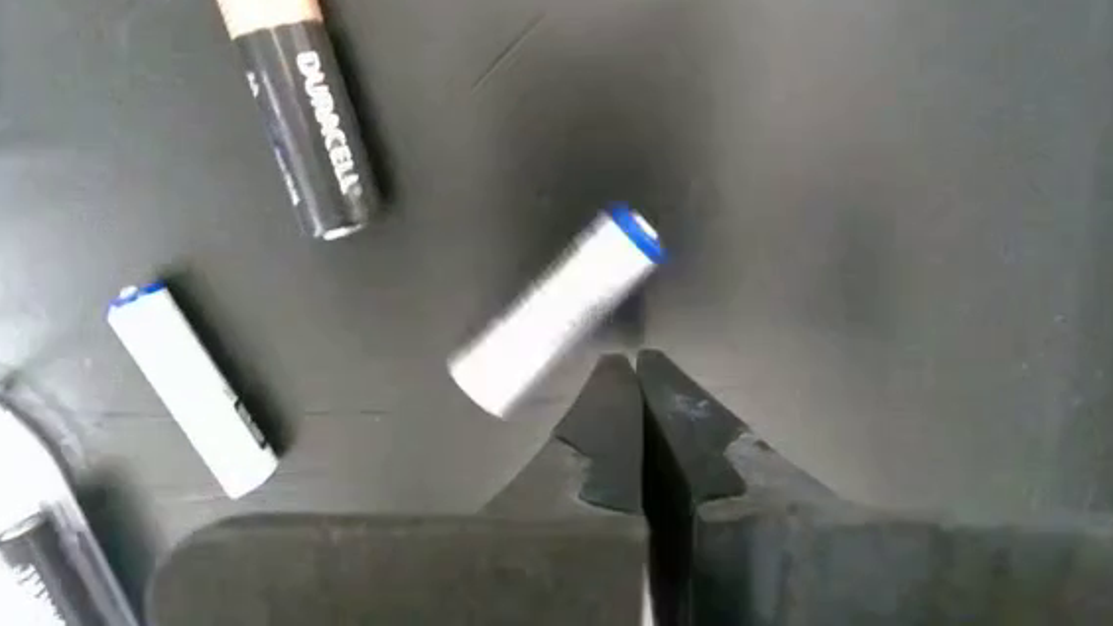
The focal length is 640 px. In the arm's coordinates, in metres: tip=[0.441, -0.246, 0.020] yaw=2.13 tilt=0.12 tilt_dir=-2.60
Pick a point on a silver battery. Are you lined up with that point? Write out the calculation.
Silver battery: at (554, 313)
Spot straight below the gripper: (610, 357)
Gap right in the picture: about -0.011 m
Gap up in the picture: about 0.009 m
Picture right, in the arm's axes = (cos(yaw), sin(yaw)) = (cos(2.13), sin(2.13)) = (-0.531, 0.848)
Picture up, in the arm's axes = (-sin(yaw), cos(yaw)) = (-0.848, -0.531)
Move = gap right * picture right + gap up * picture up = -0.011 * (-0.531, 0.848) + 0.009 * (-0.848, -0.531) = (-0.002, -0.014) m
New position = tip + move = (0.441, -0.246) + (-0.002, -0.014) = (0.439, -0.260) m
Distance to move = sqrt((-0.002)^2 + (-0.014)^2) = 0.014 m
Lined up (within 0.02 m)? 0.014 < 0.02, so yes
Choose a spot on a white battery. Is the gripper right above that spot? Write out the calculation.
White battery: at (197, 386)
Spot straight below the gripper: (610, 357)
Gap right in the picture: about -0.075 m
Gap up in the picture: about -0.004 m
Picture right, in the arm's axes = (cos(yaw), sin(yaw)) = (cos(2.13), sin(2.13)) = (-0.531, 0.848)
Picture up, in the arm's axes = (-sin(yaw), cos(yaw)) = (-0.848, -0.531)
Move = gap right * picture right + gap up * picture up = -0.075 * (-0.531, 0.848) + (-0.004) * (-0.848, -0.531) = (0.043, -0.061) m
New position = tip + move = (0.441, -0.246) + (0.043, -0.061) = (0.484, -0.307) m
Distance to move = sqrt(0.043^2 + (-0.061)^2) = 0.075 m
Lined up (within 0.02 m)? 0.075 >= 0.02, so no
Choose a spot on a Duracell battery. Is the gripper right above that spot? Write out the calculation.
Duracell battery: at (296, 83)
Spot straight below the gripper: (610, 357)
Gap right in the picture: about -0.052 m
Gap up in the picture: about 0.049 m
Picture right, in the arm's axes = (cos(yaw), sin(yaw)) = (cos(2.13), sin(2.13)) = (-0.531, 0.848)
Picture up, in the arm's axes = (-sin(yaw), cos(yaw)) = (-0.848, -0.531)
Move = gap right * picture right + gap up * picture up = -0.052 * (-0.531, 0.848) + 0.049 * (-0.848, -0.531) = (-0.014, -0.070) m
New position = tip + move = (0.441, -0.246) + (-0.014, -0.070) = (0.427, -0.316) m
Distance to move = sqrt((-0.014)^2 + (-0.070)^2) = 0.071 m
Lined up (within 0.02 m)? 0.071 >= 0.02, so no
